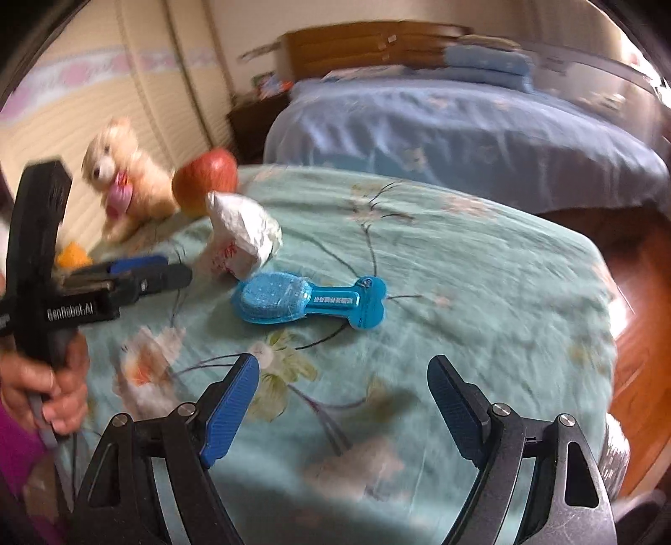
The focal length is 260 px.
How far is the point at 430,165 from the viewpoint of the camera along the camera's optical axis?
1.217 ft

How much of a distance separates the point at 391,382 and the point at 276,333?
3.05 inches

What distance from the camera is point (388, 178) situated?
0.858 ft

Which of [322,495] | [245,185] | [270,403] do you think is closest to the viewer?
[322,495]

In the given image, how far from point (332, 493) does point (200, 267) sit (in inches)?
8.10

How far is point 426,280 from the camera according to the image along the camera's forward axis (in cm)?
16.5

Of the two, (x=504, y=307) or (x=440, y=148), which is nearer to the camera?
(x=504, y=307)

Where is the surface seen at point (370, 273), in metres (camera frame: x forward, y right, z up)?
(0.177, 0.020, 0.010)

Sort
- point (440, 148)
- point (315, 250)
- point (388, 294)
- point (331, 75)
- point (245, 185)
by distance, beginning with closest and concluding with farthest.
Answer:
point (388, 294), point (315, 250), point (245, 185), point (440, 148), point (331, 75)

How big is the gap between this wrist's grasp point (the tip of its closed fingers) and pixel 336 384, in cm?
1.6

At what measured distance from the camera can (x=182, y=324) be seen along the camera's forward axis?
0.595ft

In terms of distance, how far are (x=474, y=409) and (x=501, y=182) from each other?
0.481 m

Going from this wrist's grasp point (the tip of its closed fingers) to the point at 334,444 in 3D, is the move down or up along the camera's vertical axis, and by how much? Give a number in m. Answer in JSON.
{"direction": "down", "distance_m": 0.040}

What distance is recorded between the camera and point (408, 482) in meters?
0.090

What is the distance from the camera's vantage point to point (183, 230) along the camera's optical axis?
0.286 m

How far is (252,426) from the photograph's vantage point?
121 millimetres

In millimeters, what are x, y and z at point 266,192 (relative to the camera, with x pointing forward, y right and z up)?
(293, -91, 117)

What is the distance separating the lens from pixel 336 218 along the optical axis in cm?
22.8

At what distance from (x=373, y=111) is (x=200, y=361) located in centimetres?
42.6

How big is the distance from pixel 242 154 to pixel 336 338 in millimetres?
2197

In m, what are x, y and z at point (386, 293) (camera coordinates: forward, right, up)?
(0.164, 0.029, -0.003)

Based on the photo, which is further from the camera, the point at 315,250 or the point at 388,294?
the point at 315,250

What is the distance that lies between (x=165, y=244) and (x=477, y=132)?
0.518 metres

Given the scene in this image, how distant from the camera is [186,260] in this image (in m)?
0.241

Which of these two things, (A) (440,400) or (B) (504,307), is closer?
(A) (440,400)

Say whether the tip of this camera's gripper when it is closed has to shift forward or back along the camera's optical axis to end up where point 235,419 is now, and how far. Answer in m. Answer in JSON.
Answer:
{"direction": "back", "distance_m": 0.045}

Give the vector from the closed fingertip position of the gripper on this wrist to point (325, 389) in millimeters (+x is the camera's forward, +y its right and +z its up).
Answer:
(2, -9, -18)
